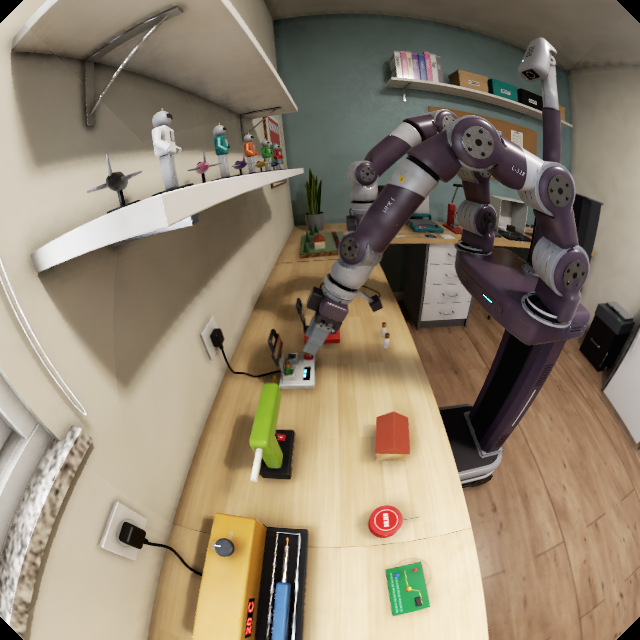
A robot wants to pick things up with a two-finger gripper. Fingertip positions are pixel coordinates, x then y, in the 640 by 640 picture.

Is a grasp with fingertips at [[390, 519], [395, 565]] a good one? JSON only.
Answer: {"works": false, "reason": "finger_hits_object"}

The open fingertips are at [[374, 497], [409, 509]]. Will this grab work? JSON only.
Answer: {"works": false, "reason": "slips"}

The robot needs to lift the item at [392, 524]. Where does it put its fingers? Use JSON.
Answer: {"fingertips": [[365, 514], [403, 531]]}

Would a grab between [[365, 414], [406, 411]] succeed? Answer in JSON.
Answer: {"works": false, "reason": "misses"}

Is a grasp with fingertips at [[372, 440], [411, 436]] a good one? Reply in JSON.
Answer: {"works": true}

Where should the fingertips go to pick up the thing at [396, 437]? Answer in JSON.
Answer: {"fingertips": [[370, 436], [413, 437]]}

